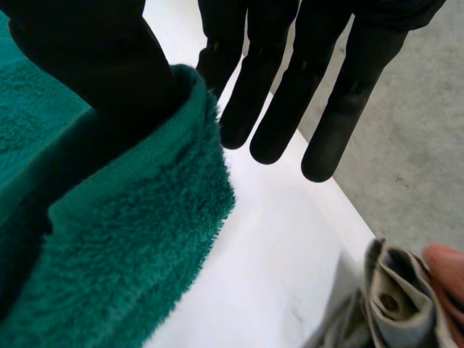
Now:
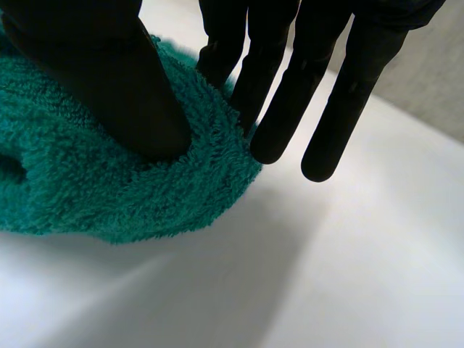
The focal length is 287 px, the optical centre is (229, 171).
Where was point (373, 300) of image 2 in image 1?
[182, 338]
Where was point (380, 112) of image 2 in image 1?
[299, 153]
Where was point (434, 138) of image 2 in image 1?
[332, 191]
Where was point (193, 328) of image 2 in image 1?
out of view
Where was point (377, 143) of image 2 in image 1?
[273, 187]
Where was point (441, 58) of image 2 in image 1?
[363, 126]
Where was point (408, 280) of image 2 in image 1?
[224, 324]
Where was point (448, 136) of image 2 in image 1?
[345, 192]
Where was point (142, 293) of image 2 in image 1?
out of view
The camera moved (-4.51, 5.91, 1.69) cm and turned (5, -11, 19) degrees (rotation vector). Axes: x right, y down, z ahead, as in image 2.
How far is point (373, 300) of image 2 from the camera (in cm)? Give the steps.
In image 1: (182, 338)
Lens distortion: small
Without the rotation = (182, 338) rotated by (-5, 11, -19) degrees = (300, 372)
Parallax in x = 300 - 373 = -73 px
Pixels from centre = 300 - 229 = 71 px
Depth = (focal length · move right - pixels from centre · move ahead) / parallax = (287 · (-4.51) - 71 · 1.69) / (-73) = (-1294.37 - 119.99) / (-73) = -1414.36 / (-73) = 19.4 cm
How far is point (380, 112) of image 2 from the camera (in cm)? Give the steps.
In image 1: (299, 153)
Lens distortion: small
Without the rotation = (299, 153) rotated by (-5, 11, -19) degrees = (353, 145)
Parallax in y = 145 - 112 = 33 px
Pixels from centre = 145 - 171 = -26 px
Depth = (focal length · move down - pixels from centre · move ahead) / parallax = (287 · 5.91 - (-26) · 1.69) / 33 = (1696.17 - (-43.94)) / 33 = 1740.11 / 33 = 52.7 cm
